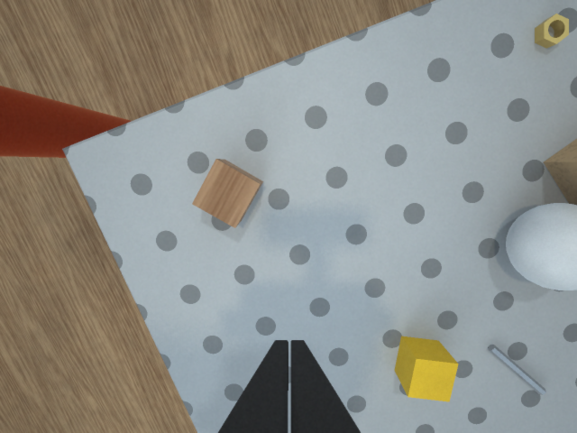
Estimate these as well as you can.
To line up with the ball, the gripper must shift right.
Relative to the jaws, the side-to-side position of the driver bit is 177mm right.
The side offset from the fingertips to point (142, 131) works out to 103mm left.
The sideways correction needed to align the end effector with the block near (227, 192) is 39mm left.
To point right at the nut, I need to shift 177mm right and 164mm up.
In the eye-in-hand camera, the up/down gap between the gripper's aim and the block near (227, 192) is 57mm up.
